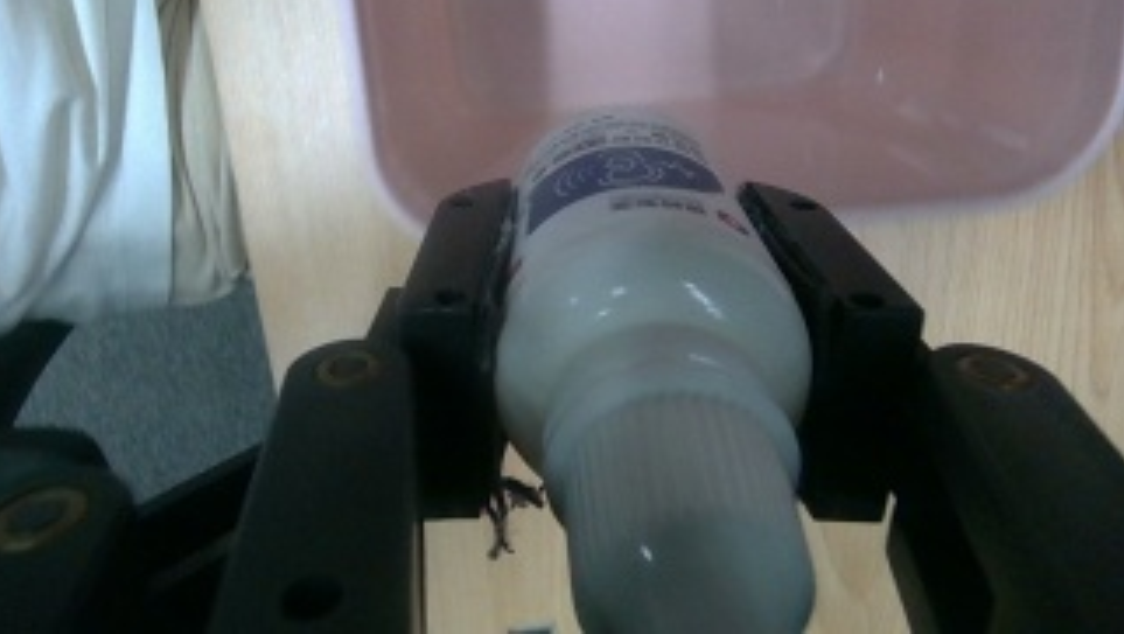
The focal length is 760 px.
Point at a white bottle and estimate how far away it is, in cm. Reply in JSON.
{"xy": [656, 362], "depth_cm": 6.7}
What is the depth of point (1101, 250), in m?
0.307
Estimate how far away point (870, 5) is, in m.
0.262
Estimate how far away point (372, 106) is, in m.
0.154
